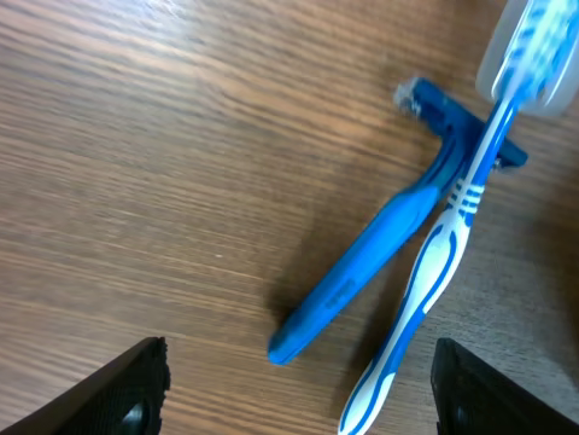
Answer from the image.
The lateral correction needed for the blue-and-white toothbrush at (551, 22) is to the right.
To bring the jaws onto the blue-and-white toothbrush at (551, 22) vertically in the wrist view, the gripper should travel 0.073 m up.
Ignoring sideways offset, the blue-and-white toothbrush at (551, 22) is ahead of the fingertips along the gripper's axis by 0.031 m.
